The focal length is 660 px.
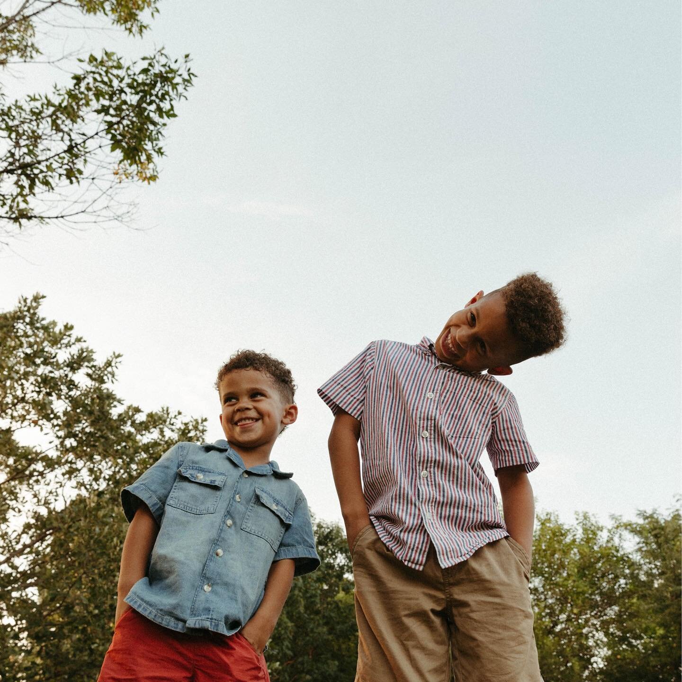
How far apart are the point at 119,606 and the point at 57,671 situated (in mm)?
7401

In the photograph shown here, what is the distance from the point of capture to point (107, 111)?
4.98 meters

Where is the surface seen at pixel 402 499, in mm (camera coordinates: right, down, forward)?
(207, 530, 2195)

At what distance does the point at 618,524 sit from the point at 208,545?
2561 centimetres

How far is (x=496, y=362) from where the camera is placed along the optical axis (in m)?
2.51

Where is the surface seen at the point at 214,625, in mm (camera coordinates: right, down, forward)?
(-388, 875, 2018)

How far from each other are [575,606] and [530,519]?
22618mm

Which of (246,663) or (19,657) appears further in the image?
(19,657)

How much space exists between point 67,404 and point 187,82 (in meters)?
6.14

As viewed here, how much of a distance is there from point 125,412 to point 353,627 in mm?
12710

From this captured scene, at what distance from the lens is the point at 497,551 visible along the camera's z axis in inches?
87.1

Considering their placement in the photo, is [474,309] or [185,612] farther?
[474,309]

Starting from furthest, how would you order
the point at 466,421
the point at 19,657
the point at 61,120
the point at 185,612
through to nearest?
the point at 19,657 > the point at 61,120 > the point at 466,421 > the point at 185,612

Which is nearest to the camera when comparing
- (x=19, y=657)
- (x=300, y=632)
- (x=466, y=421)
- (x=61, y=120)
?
(x=466, y=421)

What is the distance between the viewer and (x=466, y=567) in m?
2.12

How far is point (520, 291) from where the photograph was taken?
97.0 inches

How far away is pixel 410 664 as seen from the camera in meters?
2.03

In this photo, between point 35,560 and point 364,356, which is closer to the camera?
point 364,356

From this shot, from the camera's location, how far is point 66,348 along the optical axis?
994cm

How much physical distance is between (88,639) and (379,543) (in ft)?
24.7

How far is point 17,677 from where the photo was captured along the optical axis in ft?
24.9

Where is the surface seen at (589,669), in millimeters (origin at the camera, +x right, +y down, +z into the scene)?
(7953, 10531, 21000)

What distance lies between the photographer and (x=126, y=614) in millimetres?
2059
